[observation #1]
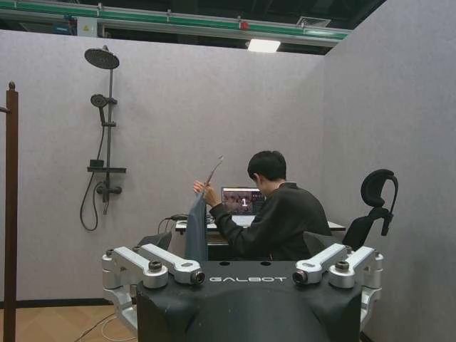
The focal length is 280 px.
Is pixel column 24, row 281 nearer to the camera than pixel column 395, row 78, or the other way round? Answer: It's pixel column 395, row 78.
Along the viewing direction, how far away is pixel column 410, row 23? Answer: It's roughly 147 cm from the lens.
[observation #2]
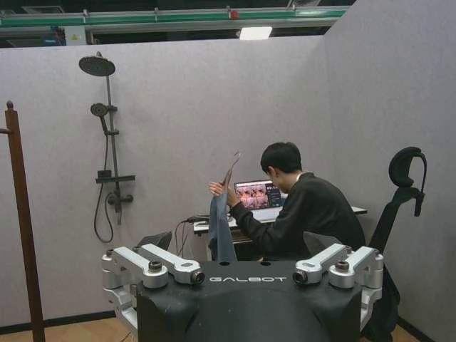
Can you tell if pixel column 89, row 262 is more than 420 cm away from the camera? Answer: no
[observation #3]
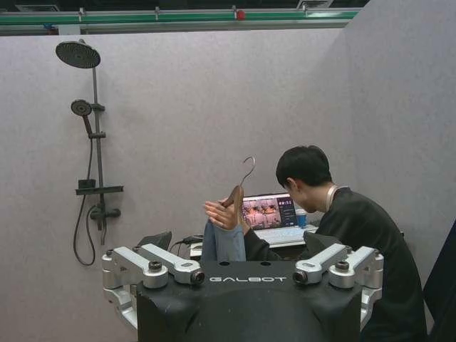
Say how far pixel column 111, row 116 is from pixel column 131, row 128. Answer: ~16 cm
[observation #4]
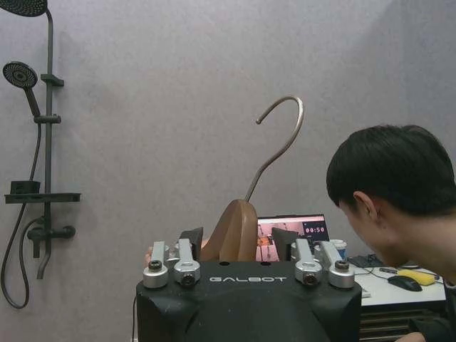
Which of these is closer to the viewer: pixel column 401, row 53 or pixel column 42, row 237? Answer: Pixel column 42, row 237 is closer.
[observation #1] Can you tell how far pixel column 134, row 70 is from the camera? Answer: Roughly 225 cm.
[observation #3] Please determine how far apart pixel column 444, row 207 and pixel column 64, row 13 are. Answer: Roughly 423 cm in a straight line.
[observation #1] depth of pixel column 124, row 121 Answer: I'd estimate 224 cm.
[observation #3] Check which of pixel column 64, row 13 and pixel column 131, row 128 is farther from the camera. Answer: Pixel column 64, row 13 is further.
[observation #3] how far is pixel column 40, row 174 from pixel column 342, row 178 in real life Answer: Approximately 207 cm.
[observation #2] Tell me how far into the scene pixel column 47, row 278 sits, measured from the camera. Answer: About 213 cm.
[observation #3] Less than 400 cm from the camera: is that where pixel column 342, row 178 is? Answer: yes
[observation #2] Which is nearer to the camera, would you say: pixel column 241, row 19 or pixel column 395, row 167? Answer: That's pixel column 395, row 167.
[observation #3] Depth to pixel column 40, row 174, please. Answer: About 181 cm from the camera.
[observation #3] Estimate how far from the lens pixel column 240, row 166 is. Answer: It's about 194 cm away.
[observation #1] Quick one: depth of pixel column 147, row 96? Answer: That's 226 cm.
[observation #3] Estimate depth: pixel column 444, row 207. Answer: I'd estimate 132 cm.
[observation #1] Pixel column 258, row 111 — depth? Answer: I'd say 236 cm.
